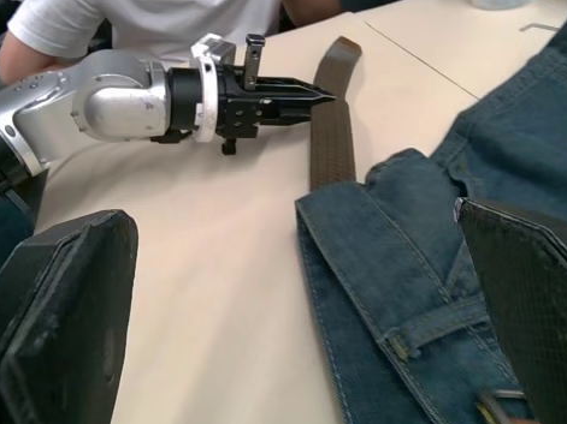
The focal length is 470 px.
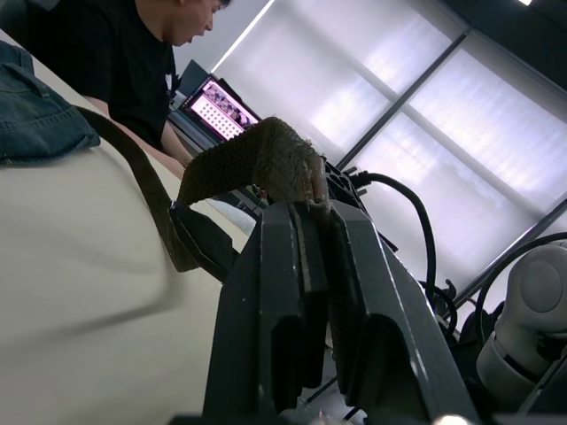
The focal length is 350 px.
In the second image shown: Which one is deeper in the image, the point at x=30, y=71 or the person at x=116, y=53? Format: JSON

{"answer": "person at x=116, y=53"}

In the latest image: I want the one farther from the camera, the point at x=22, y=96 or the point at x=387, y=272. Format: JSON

{"answer": "point at x=22, y=96"}

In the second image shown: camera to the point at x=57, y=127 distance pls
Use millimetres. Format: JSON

{"answer_mm": 405}

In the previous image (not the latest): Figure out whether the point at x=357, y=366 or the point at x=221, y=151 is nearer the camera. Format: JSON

{"answer": "point at x=357, y=366"}

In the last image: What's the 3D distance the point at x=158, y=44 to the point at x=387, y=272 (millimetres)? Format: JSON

{"answer_mm": 1155}

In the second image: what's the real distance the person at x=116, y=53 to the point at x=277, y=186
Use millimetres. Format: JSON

{"answer_mm": 977}

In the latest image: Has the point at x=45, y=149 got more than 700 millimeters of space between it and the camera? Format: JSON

{"answer": false}

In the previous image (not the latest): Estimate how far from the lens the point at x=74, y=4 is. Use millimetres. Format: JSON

{"answer_mm": 682}

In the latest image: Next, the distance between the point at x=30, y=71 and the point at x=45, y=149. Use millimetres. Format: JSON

{"answer_mm": 192}

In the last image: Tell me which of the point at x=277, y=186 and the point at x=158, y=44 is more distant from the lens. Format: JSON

{"answer": "point at x=158, y=44"}

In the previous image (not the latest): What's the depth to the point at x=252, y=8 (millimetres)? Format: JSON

{"answer_mm": 790}

